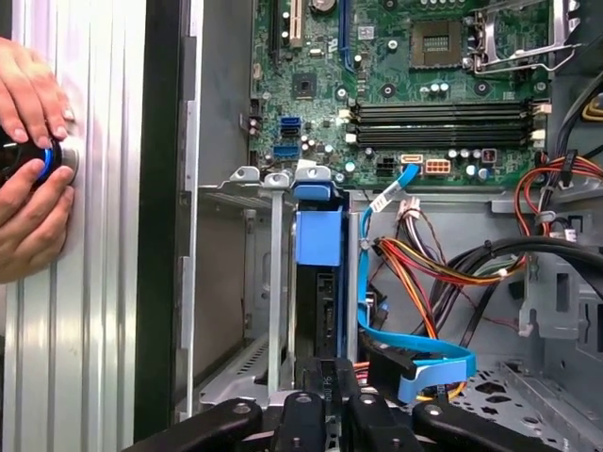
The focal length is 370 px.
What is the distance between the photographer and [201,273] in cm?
24.0

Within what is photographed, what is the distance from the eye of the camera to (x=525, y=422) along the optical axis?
0.22 m

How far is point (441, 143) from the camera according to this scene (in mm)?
303

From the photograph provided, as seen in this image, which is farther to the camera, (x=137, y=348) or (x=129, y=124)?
(x=129, y=124)

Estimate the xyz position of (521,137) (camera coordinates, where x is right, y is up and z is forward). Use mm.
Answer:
(175, 74, 294)

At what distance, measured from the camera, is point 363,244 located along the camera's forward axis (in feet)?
0.85

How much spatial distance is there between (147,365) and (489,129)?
0.968 feet

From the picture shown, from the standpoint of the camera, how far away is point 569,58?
277 millimetres

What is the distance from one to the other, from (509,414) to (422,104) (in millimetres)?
235

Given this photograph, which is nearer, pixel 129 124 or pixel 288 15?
pixel 288 15

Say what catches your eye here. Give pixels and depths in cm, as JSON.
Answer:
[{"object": "disk", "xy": [317, 282], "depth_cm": 18.6}, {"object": "bare processor socket", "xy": [441, 39], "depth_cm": 31.0}]

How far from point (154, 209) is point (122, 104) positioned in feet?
0.84

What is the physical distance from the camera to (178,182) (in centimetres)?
17.8

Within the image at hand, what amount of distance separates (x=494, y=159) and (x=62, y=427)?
48.4 centimetres

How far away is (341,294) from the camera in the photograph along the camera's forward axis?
0.19 metres

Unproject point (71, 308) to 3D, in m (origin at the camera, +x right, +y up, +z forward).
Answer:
(-0.238, -0.080, 0.381)

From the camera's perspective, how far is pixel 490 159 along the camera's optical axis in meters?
0.30

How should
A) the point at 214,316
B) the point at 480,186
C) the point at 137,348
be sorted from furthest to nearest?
the point at 480,186
the point at 214,316
the point at 137,348
